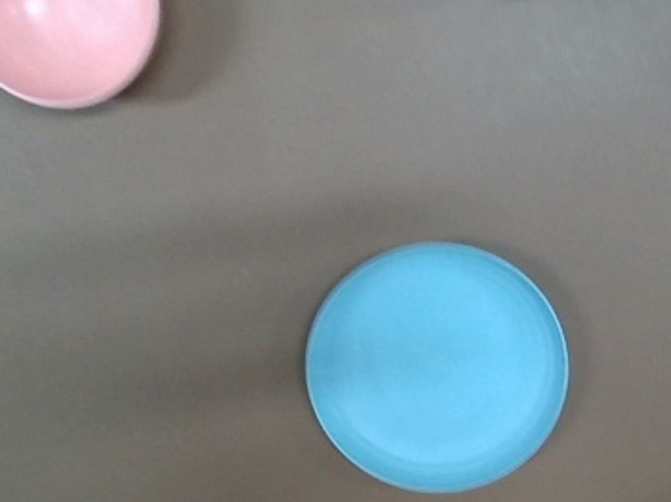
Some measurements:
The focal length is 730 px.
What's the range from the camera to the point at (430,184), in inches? around 21.5 in
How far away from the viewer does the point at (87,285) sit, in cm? around 59.7 cm
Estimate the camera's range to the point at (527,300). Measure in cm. around 54.5 cm
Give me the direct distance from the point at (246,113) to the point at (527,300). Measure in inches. around 10.0 in
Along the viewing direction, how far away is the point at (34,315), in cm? around 60.7 cm
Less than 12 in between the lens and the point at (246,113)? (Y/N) N
